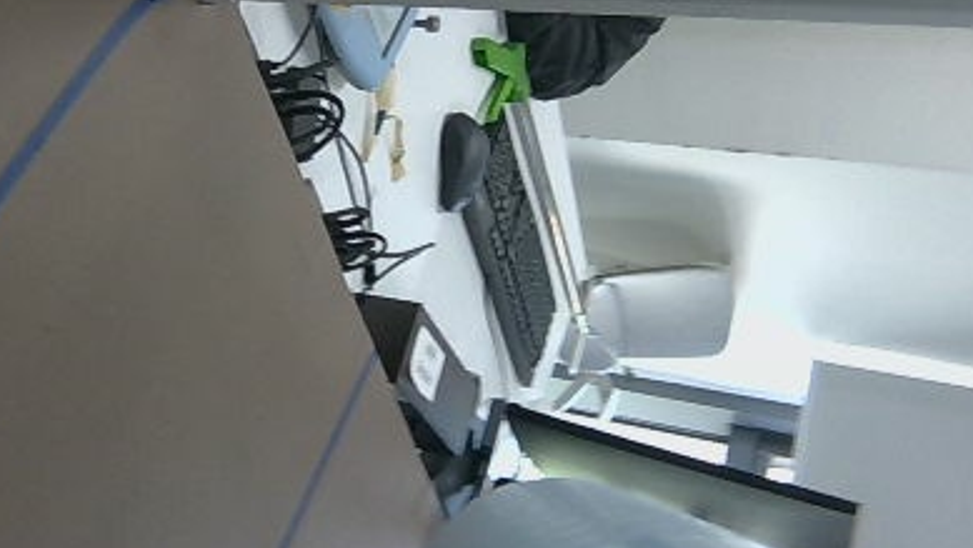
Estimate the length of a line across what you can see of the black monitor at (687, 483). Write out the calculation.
Actual size ~ 31.9 cm
Endpoints: (509, 424), (850, 538)
Size in pixels = sqrt((850 - 509)**2 + (538 - 424)**2) = 360 px
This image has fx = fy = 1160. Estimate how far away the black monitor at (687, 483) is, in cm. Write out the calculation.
Distance = focal length * actual size / size in pixels = 1160 * 31.9 / 360 = 102.8 cm
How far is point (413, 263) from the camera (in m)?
1.214
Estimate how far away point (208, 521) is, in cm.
69.6
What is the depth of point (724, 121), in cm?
240.0
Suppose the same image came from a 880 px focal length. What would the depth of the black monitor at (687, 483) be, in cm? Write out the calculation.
Distance = focal length * actual size / size in pixels = 880 * 31.9 / 360 = 78.0 cm
